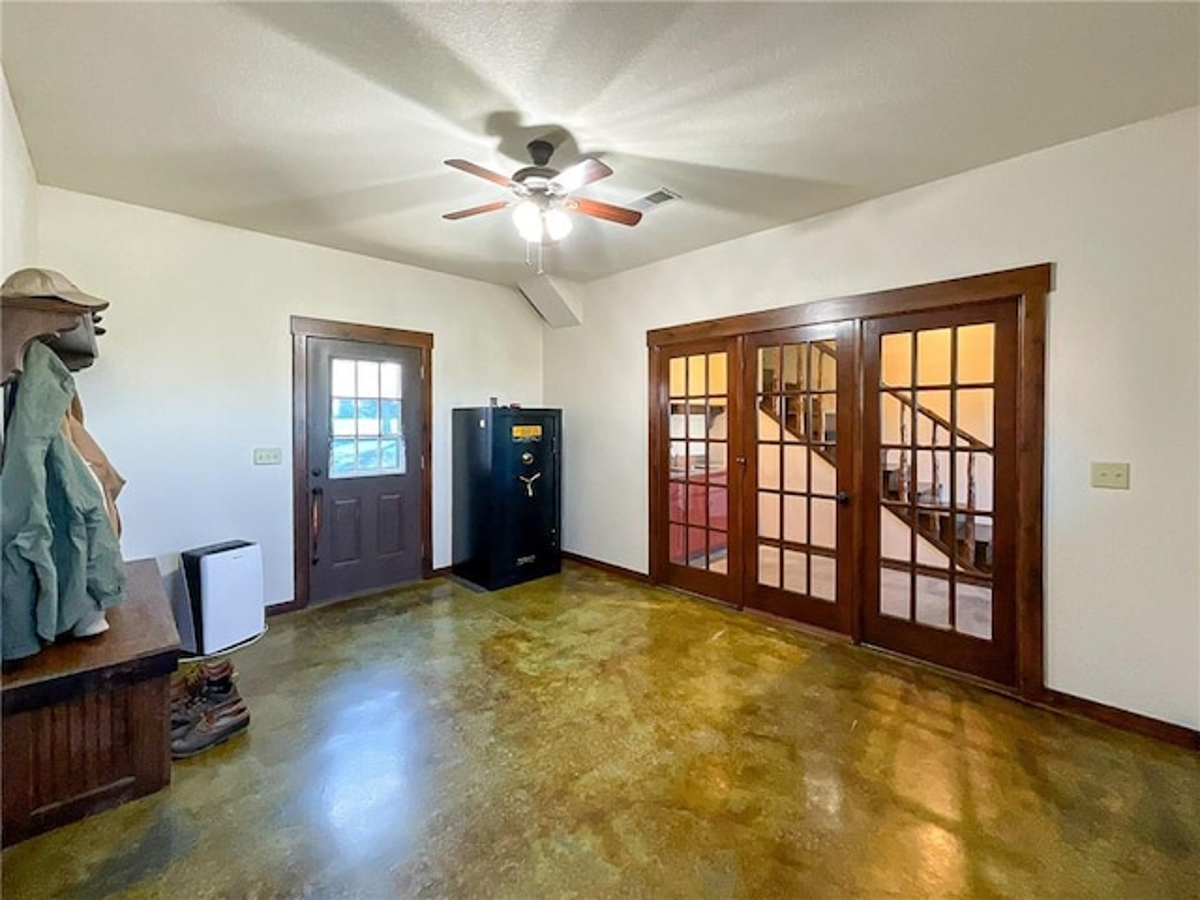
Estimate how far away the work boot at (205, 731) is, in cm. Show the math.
Edges: (170, 751), (249, 710)
Actual size ≈ 38.1 cm
Apparent size = √((249 - 170)² + (751 - 710)²) = 89 px
Focal length ≈ 540 px
Distance from the camera = focal length × actual size / apparent size = 540 × 38.1 / 89 = 231.2 cm
